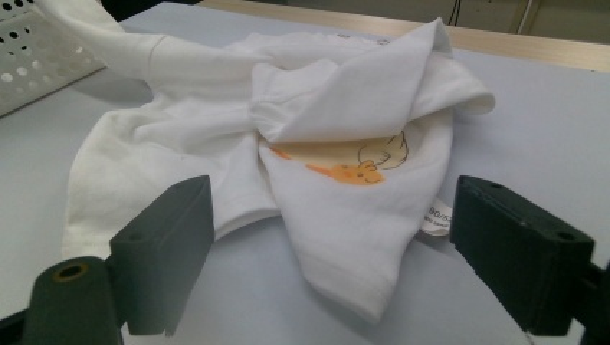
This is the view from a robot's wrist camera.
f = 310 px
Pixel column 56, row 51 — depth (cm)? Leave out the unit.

32.1

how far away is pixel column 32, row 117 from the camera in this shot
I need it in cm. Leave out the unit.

30.5

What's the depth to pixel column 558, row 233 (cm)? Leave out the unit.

6.6

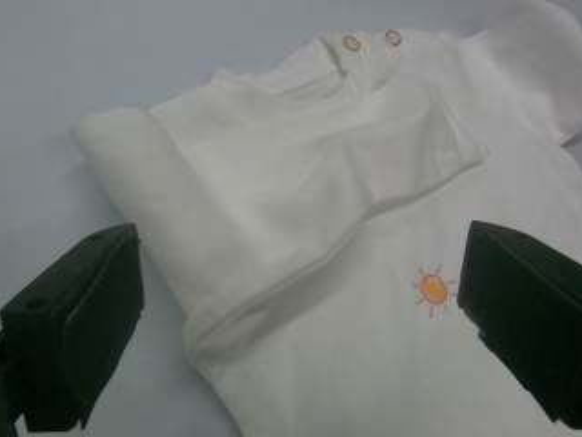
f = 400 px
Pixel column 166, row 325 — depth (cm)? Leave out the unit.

15.8

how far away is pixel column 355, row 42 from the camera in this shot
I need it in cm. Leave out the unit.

26.5

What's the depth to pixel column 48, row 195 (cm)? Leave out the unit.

17.1

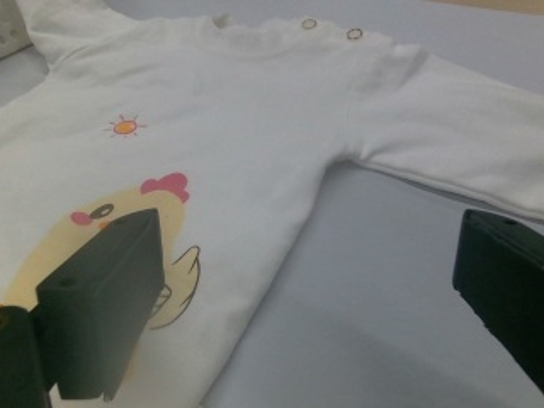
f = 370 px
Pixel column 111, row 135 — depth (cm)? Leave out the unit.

24.8

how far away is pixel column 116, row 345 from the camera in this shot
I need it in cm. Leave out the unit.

7.0

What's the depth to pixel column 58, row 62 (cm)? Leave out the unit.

31.5

